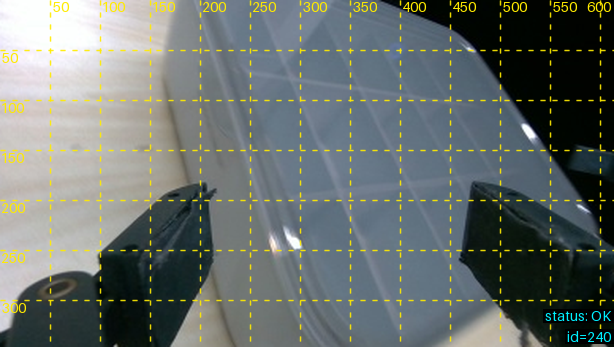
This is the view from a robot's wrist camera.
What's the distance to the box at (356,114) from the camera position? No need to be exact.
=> ~23 cm
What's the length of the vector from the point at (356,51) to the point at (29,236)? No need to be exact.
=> ~23 cm
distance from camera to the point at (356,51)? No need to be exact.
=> ~27 cm
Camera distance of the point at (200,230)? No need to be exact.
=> ~9 cm
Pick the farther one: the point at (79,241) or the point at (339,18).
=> the point at (339,18)
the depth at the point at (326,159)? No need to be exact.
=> ~19 cm
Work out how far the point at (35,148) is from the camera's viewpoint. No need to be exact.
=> ~17 cm
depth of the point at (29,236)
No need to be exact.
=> ~15 cm
